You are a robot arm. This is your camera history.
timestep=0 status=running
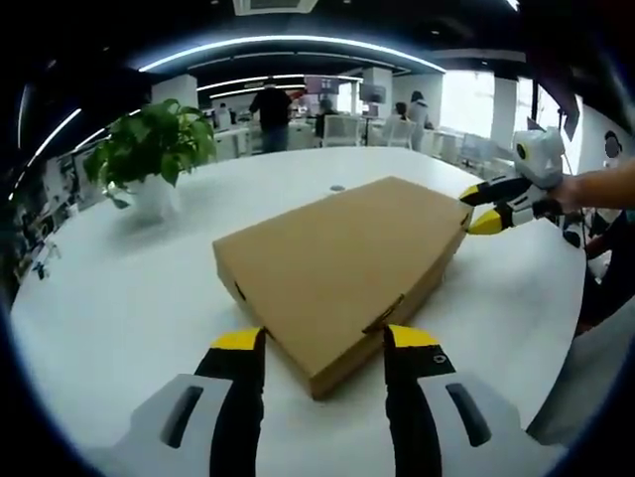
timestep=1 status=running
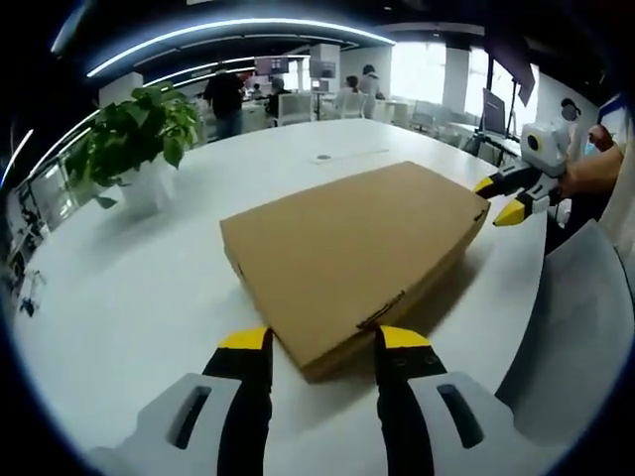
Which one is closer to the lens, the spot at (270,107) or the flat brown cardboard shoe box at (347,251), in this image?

the flat brown cardboard shoe box at (347,251)

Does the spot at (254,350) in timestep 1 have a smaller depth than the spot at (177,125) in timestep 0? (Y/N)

Y

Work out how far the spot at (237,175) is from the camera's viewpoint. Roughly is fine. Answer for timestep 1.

0.5m

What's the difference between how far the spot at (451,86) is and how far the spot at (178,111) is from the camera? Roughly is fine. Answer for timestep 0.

3.3m

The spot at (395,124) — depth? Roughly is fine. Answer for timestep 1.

4.3m

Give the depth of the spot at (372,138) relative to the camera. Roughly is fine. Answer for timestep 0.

3.3m

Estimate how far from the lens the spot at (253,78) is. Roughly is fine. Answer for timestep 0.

4.6m

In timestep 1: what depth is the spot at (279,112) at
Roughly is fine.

2.2m

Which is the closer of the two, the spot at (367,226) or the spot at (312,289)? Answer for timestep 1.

the spot at (312,289)

